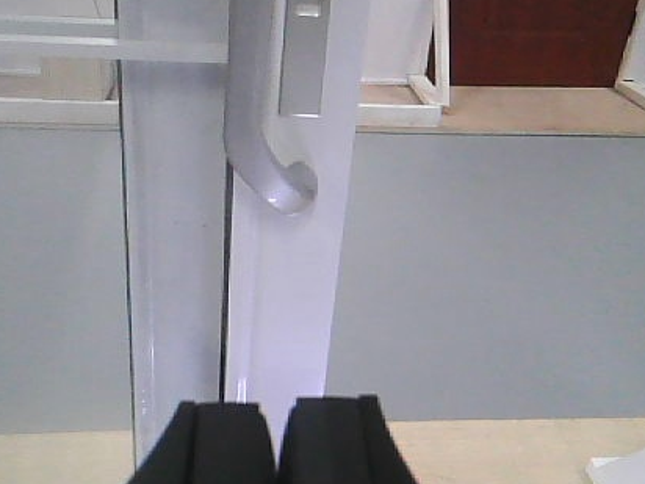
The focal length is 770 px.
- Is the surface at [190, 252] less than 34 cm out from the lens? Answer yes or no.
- no
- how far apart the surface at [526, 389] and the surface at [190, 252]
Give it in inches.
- 48 in
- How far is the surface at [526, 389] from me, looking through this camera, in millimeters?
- 1603 mm
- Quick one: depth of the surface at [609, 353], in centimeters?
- 175 cm
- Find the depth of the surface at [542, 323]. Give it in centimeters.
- 183 cm
